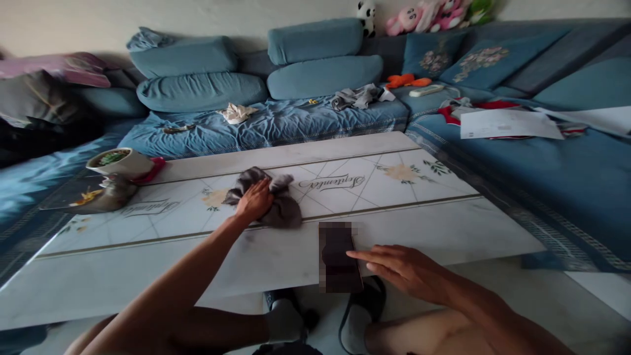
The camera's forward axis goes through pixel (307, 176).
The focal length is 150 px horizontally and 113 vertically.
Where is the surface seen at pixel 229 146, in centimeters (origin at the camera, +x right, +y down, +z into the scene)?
(-48.5, -24.8, 95.3)

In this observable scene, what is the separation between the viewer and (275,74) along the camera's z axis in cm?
112.6

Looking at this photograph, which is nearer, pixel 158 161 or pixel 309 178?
pixel 309 178

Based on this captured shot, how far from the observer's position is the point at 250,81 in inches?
42.84

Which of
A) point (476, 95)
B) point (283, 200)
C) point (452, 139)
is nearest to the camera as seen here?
point (283, 200)

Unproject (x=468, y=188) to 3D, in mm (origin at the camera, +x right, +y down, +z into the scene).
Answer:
(473, 48, 454)

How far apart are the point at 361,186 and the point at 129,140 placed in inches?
54.75

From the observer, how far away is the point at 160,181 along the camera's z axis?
604 mm

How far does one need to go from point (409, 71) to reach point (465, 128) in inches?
35.13

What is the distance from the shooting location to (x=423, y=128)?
903mm

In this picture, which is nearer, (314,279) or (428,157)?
(314,279)

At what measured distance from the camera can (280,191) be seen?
464mm

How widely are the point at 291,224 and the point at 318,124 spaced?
2.586 feet

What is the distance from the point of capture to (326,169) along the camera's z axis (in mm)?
541

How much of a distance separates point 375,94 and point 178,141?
4.429 ft

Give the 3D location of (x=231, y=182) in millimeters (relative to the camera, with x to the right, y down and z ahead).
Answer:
(-271, 26, 543)

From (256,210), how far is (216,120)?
1.05 metres

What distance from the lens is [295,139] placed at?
0.96 metres

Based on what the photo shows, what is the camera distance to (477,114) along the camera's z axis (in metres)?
0.71

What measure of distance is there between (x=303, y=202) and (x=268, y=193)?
10.8 cm

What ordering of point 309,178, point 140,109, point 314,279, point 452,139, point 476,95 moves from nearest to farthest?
point 314,279 < point 309,178 < point 452,139 < point 476,95 < point 140,109

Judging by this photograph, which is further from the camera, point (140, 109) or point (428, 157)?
point (140, 109)

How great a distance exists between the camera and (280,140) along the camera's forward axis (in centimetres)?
95.4
